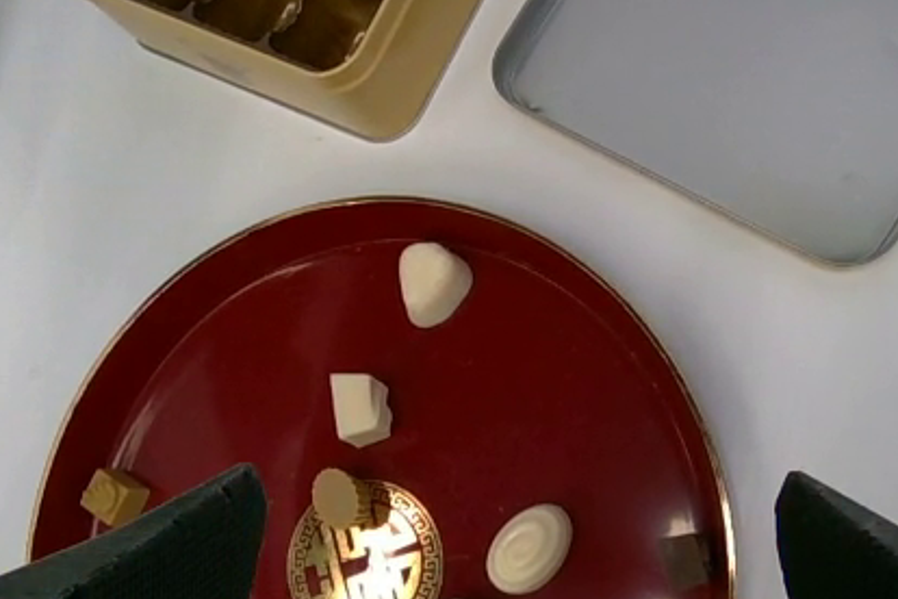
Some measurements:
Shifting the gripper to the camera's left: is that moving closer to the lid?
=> no
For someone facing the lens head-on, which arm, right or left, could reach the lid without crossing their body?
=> left
